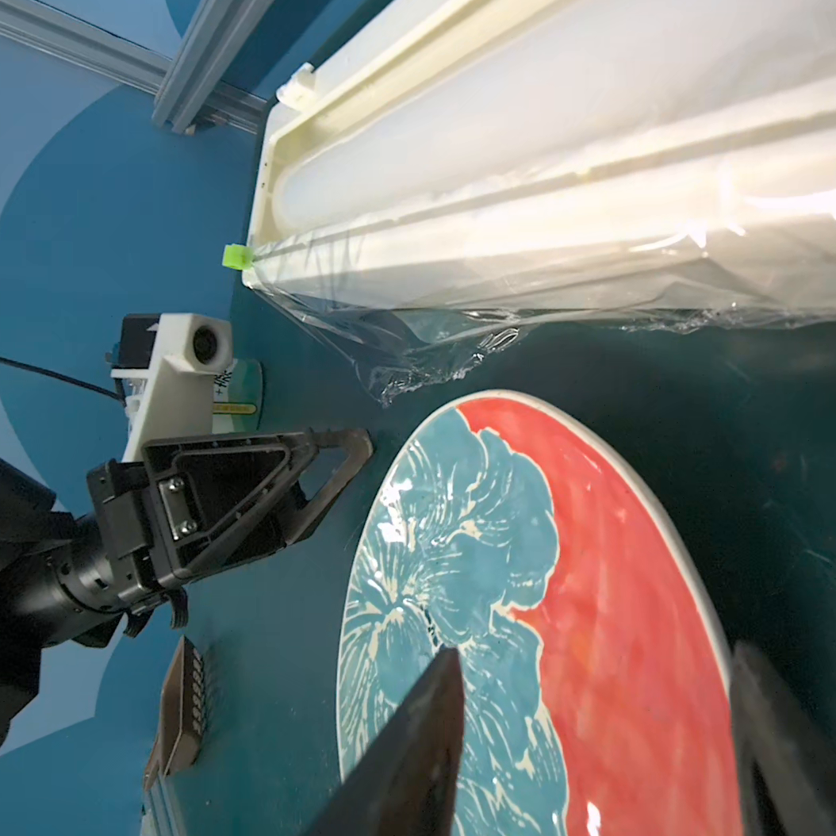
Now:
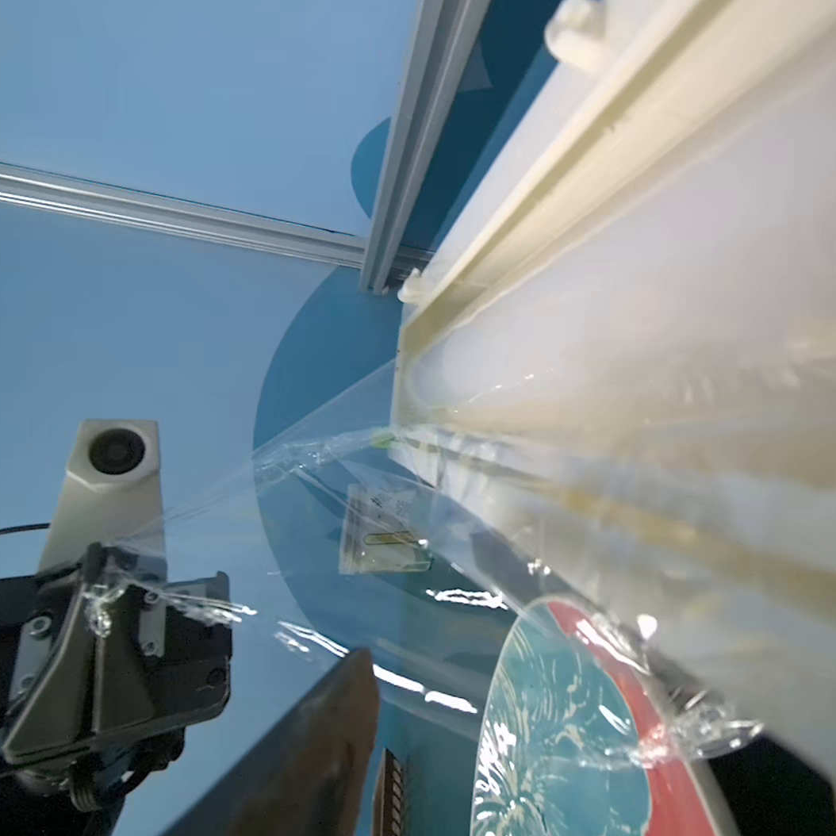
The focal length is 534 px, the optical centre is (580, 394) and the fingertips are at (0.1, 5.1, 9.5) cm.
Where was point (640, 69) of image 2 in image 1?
out of view
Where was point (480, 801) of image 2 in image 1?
[354, 616]
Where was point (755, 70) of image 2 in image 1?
out of view
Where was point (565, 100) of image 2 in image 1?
out of view
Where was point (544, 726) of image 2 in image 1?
[435, 530]
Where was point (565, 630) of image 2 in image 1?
[475, 429]
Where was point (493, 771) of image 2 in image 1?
[372, 586]
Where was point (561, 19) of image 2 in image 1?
out of view
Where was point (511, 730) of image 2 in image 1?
[392, 548]
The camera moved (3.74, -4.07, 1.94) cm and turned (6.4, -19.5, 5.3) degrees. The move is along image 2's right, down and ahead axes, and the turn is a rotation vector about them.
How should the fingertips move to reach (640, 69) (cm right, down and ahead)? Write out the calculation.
Same point in image 1: out of view, so can't triangulate
Estimated depth: about 8.4 cm
Right of the camera: about 0.9 cm
Down from the camera: about -4.7 cm
From the fingertips = (right, down, depth) - fingertips = (0.9, -4.7, 8.4) - (0.1, 5.1, 9.5) = (0.8, -9.8, -1.1) cm
Between the fingers? no
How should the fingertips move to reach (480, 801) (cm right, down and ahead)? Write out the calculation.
Same point in image 1: (354, 616)
Lens distortion: small, but non-square pixels can throw off triangulation
Estimated depth: about 24.5 cm
Right of the camera: about -4.6 cm
Down from the camera: about 17.5 cm
From the fingertips = (right, down, depth) - fingertips = (-4.6, 17.5, 24.5) - (0.1, 5.1, 9.5) = (-4.7, 12.4, 15.0) cm
Between the fingers? no
